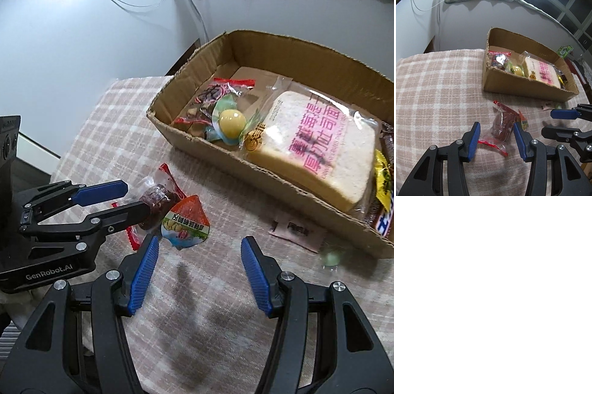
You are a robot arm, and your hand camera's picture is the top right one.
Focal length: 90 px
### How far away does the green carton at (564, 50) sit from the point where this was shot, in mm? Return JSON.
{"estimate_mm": 633}

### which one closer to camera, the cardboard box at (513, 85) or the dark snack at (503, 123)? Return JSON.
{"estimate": "dark snack"}

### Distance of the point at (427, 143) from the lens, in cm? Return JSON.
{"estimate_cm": 10.5}

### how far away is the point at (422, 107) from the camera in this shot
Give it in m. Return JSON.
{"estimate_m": 0.127}

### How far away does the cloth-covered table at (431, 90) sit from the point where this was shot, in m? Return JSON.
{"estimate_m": 0.146}

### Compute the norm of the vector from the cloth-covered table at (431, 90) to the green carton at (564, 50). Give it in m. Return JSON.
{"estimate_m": 1.059}

